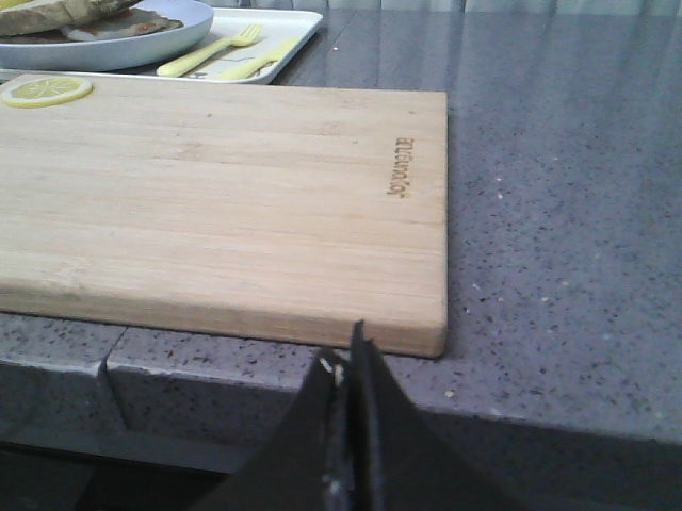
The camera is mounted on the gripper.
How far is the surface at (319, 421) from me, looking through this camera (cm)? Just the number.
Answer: 8.3
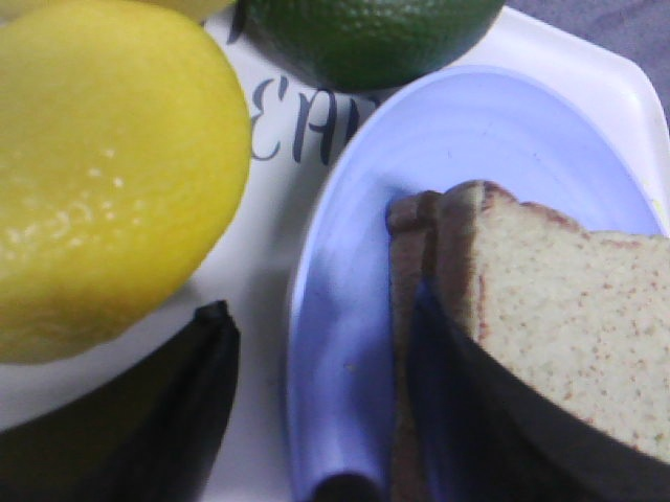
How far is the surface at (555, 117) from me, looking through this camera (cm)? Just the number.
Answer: 22.4
